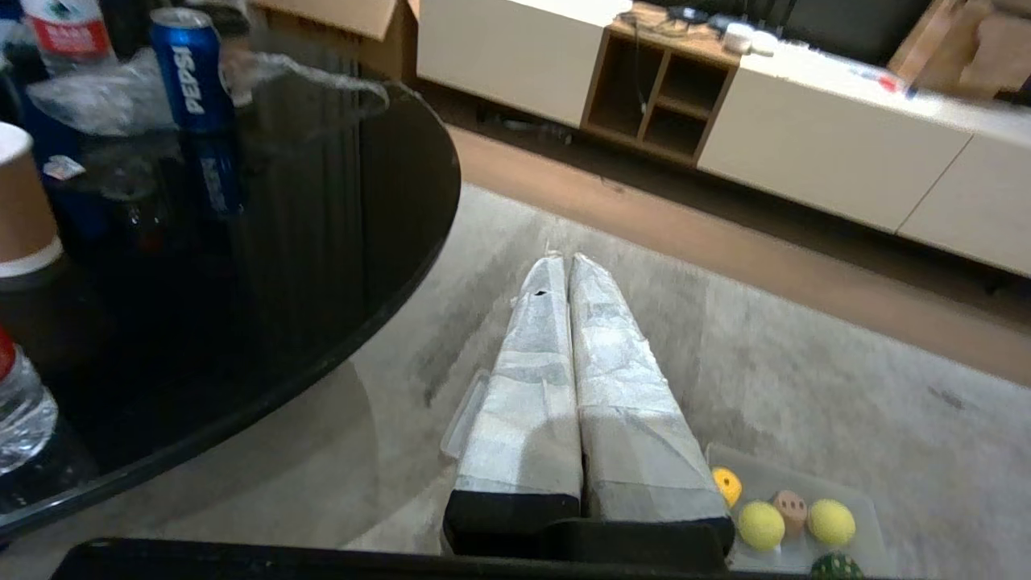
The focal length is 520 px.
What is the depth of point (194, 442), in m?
0.318
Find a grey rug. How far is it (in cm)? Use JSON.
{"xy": [800, 389], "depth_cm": 107.2}
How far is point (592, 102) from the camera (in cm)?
158.1
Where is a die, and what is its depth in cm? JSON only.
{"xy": [789, 504], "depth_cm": 80.3}
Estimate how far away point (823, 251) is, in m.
1.528
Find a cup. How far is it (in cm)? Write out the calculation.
Position in the image: (30, 242)
Edge pixels: (31, 138), (31, 271)
Size in the image = 271 - 138 = 133 px
Real size ~ 10.2 cm
Depth = focal length * real size / size in the image = 520 * 10.2 / 133 = 39.9 cm
